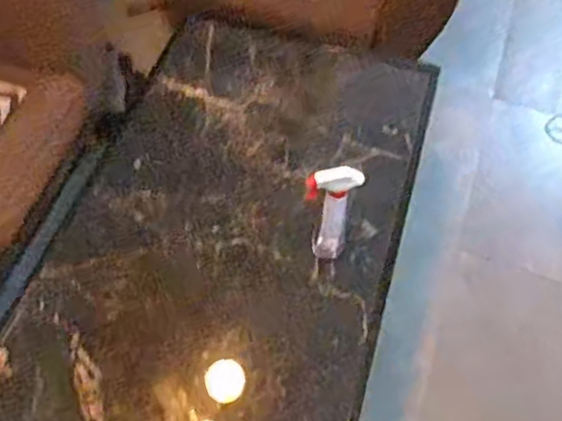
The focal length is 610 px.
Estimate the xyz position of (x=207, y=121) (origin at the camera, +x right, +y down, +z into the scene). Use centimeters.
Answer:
(-15.7, -19.0, 128.7)

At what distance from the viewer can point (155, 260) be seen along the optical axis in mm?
1123

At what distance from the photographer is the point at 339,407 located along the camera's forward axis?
1.034 meters

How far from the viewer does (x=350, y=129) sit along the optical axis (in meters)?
1.331

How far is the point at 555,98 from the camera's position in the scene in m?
1.971

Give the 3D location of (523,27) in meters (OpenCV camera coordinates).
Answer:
(0.809, -0.615, 2.047)

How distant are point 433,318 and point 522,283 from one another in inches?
14.54

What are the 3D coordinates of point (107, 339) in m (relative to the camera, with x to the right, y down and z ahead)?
(-0.297, 0.219, 1.060)

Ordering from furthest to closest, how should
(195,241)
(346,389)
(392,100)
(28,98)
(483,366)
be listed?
(483,366)
(28,98)
(392,100)
(195,241)
(346,389)

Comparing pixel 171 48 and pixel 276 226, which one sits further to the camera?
pixel 171 48

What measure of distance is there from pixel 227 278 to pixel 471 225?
1.049 m

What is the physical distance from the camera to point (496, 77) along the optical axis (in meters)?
2.006

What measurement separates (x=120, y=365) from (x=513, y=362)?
102.4 cm

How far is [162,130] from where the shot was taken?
4.255ft

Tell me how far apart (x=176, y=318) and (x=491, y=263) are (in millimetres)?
1129

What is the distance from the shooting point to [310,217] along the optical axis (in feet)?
3.946

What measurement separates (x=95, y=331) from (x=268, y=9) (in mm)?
1185

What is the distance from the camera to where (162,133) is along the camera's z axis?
1294 millimetres

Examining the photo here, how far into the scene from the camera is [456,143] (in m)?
2.112

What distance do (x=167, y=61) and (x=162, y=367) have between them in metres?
0.735

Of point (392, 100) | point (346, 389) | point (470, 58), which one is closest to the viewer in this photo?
point (346, 389)

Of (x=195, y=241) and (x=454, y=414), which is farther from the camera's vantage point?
(x=454, y=414)

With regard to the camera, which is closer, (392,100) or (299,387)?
(299,387)
